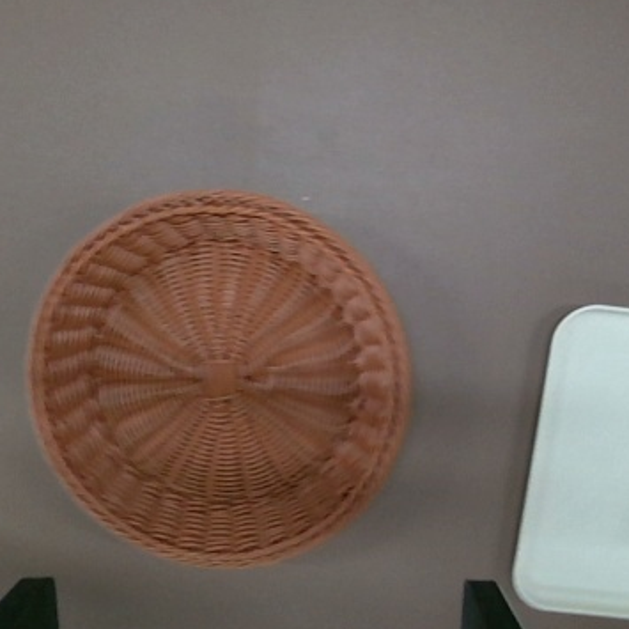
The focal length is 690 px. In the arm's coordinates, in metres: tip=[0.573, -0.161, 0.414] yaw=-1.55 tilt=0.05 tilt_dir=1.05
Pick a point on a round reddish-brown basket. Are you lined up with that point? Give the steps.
Round reddish-brown basket: pixel (218, 364)
Going straight down, the gripper lands at: (319, 364)
Offset right in the image ~ -0.083 m
Offset up in the image ~ 0.002 m
Image right, in the arm's axes = (cos(yaw), sin(yaw)) = (cos(-1.55), sin(-1.55)) = (0.021, -1.000)
Image up, in the arm's axes = (-sin(yaw), cos(yaw)) = (1.000, 0.021)
Move = offset right * image right + offset up * image up = -0.083 * (0.021, -1.000) + 0.002 * (1.000, 0.021) = (0.000, 0.083) m
New position = tip + move = (0.573, -0.161) + (0.000, 0.083) = (0.573, -0.078) m
Length of the move = sqrt(0.000**2 + 0.083**2) = 0.083 m
Lined up (within 0.02 m)? 0.083 >= 0.02, so no
